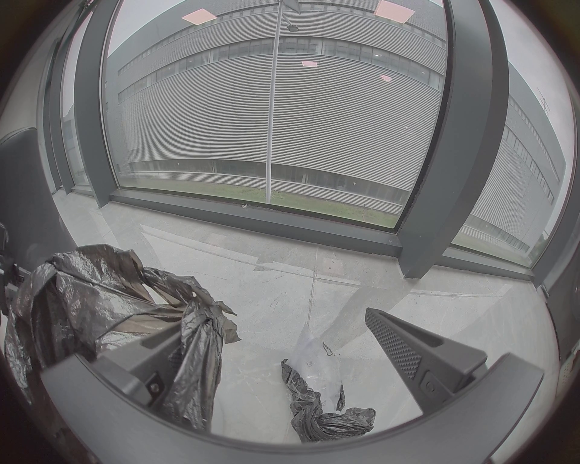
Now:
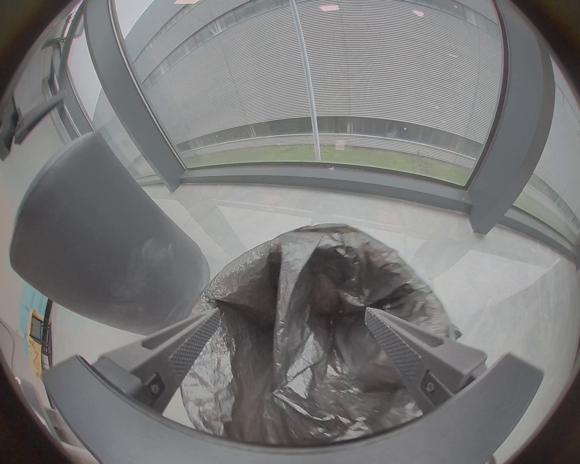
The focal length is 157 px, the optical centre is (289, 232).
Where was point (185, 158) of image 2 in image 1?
[120, 175]
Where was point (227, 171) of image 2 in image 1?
[149, 196]
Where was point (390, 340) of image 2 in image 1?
on the gripper
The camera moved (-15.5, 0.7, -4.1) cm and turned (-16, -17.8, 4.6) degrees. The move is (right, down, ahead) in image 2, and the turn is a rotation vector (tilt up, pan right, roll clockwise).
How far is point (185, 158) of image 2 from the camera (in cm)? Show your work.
Same point in image 1: (120, 175)
Lens distortion: too large to triangulate
Estimated depth ≈ 77.4 cm
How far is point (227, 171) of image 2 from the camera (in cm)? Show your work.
Same point in image 1: (149, 196)
Lens distortion: too large to triangulate
Estimated depth ≈ 69.5 cm
